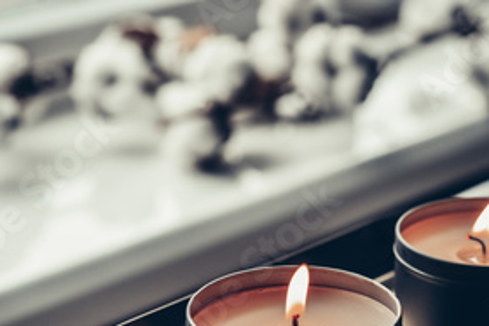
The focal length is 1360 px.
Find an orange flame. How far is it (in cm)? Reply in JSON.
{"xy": [297, 292], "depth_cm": 50.8}
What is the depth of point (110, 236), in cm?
71.1
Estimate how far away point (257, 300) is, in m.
0.53
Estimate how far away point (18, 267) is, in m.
0.69
